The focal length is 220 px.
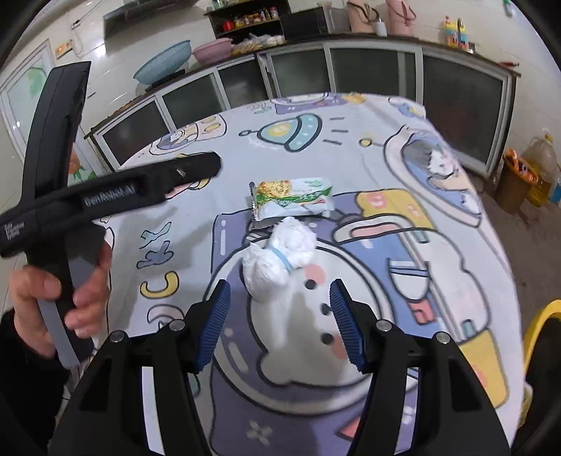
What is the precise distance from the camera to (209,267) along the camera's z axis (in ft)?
0.693

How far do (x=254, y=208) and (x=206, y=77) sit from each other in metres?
1.563

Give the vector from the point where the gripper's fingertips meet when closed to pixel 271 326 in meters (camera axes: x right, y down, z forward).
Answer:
(-0.009, 0.043, 0.031)

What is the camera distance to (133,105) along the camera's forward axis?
0.988 meters

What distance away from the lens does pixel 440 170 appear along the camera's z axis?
230 mm

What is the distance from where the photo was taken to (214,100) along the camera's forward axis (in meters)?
1.367

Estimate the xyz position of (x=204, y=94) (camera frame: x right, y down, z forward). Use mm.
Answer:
(-556, -981, 1289)

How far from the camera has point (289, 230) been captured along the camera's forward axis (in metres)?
0.186

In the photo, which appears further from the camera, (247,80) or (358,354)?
(247,80)

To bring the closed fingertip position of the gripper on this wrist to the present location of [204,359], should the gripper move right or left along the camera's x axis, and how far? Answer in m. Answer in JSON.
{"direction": "left", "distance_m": 0.028}

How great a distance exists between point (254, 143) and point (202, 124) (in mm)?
289

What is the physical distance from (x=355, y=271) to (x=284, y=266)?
6.2 cm

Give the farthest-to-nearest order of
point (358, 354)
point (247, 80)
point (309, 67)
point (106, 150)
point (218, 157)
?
1. point (247, 80)
2. point (309, 67)
3. point (106, 150)
4. point (218, 157)
5. point (358, 354)

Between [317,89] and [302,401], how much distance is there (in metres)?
1.606

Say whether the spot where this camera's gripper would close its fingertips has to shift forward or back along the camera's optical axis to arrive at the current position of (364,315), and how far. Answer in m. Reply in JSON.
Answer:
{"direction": "back", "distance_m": 0.049}

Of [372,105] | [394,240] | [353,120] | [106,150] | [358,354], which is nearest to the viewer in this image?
[358,354]

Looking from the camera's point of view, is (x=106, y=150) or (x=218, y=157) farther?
(x=106, y=150)

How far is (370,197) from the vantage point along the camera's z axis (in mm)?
228

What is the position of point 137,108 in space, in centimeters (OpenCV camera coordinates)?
(-93.5, -78.6, 102.0)

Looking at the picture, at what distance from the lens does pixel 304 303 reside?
0.169 metres

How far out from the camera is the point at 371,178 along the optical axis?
248 mm

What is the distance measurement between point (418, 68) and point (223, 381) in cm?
126.3

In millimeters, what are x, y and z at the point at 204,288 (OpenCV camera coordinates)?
(-74, 59, 195)

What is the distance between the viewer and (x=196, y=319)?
7.8 cm

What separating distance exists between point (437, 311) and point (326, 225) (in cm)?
13.7

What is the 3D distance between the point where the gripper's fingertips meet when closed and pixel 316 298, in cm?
5.4

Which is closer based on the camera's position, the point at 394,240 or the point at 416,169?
the point at 394,240
